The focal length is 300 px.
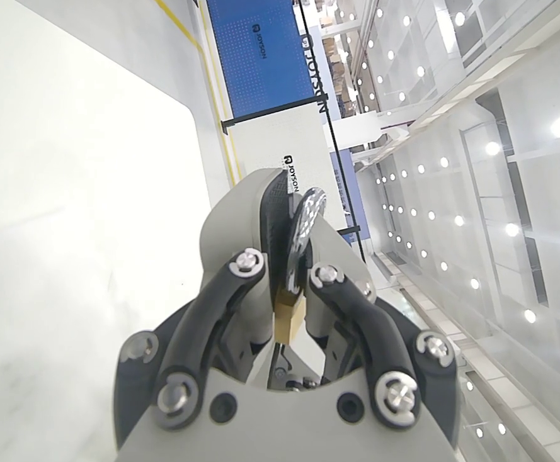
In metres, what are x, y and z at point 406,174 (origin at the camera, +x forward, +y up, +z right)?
(7.553, 1.471, 3.292)

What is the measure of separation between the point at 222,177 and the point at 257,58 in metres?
1.415

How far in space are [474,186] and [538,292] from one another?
6.785 feet

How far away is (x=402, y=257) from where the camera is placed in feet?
26.669

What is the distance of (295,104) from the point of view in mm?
3139

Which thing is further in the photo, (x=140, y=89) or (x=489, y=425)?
(x=489, y=425)

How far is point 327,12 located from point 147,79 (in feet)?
20.478

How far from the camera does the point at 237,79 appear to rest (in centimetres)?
323.0

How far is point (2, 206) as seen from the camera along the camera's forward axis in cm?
23.5

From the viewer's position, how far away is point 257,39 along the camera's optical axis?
122.40 inches

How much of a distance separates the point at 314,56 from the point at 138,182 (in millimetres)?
3277

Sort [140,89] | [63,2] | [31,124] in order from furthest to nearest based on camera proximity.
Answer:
[63,2]
[140,89]
[31,124]

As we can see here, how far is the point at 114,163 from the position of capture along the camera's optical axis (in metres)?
0.377

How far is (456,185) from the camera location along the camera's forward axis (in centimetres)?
585.4

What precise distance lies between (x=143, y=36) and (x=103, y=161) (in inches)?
81.32

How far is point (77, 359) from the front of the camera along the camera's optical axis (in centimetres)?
28.9

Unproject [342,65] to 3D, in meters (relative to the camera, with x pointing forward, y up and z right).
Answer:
(6.717, 3.946, 1.482)

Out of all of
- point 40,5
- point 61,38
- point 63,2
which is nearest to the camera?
point 61,38

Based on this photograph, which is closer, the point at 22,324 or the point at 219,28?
the point at 22,324

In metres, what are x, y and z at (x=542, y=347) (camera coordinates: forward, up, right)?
(4.692, -1.934, 4.269)

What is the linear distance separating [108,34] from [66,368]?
1.861 meters

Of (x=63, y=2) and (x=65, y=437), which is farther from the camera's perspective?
(x=63, y=2)

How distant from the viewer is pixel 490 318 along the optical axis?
19.319 feet
